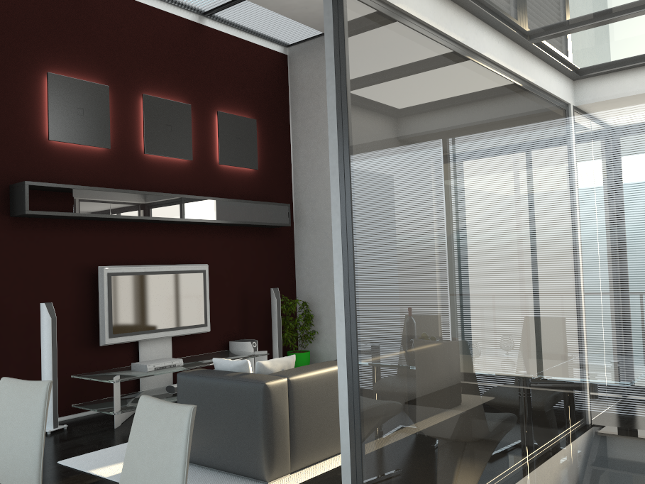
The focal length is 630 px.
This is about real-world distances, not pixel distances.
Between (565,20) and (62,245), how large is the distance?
17.8ft

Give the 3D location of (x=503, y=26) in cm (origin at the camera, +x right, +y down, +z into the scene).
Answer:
(66, -78, 229)

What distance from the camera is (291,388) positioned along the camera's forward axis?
13.9 ft

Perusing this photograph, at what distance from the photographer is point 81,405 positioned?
6.14 metres

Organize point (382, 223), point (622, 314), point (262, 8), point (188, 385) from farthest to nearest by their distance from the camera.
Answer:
point (262, 8) > point (188, 385) > point (382, 223) > point (622, 314)

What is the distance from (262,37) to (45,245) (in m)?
4.27

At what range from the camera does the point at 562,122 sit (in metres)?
2.15

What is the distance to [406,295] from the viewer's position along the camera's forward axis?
2534 millimetres

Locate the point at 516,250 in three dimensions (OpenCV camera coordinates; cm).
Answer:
(70, 3, 225)

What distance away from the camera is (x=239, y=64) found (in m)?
8.34

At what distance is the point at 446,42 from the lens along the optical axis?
2436 millimetres

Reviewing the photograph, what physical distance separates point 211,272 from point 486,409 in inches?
228

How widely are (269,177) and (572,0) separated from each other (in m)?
6.71

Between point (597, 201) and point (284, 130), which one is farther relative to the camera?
point (284, 130)

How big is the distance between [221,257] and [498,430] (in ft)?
19.5

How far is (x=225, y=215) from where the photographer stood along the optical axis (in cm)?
758

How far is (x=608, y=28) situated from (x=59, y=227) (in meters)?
5.53

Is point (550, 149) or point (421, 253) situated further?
point (421, 253)

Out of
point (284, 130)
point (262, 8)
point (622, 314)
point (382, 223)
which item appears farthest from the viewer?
point (284, 130)

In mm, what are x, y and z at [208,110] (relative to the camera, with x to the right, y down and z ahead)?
(-1422, -1649, 7885)

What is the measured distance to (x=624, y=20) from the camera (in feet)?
6.67

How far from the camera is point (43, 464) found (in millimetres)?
4693

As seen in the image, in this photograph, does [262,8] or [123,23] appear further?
[262,8]
